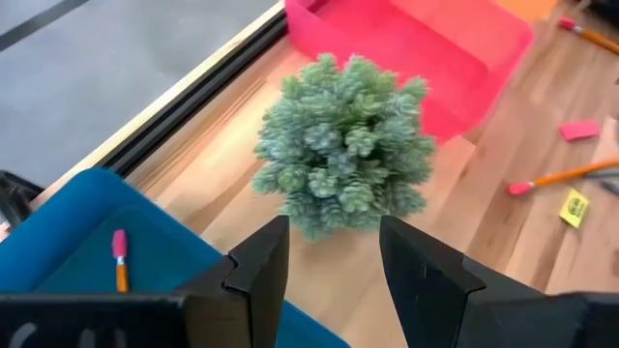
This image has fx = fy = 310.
Q1. Determine the physical width of the plant. (in cm)
A1. 12.7 cm

Q2. Based on this photo, what's the distance between the plant at pixel (x=344, y=149) and the pink-tipped orange pencil at pixel (x=119, y=241), in cm?
A2. 21.7 cm

Q3. Which is nearest the camera out of the plant and the pink-tipped orange pencil at pixel (x=119, y=241)?
A3. The plant

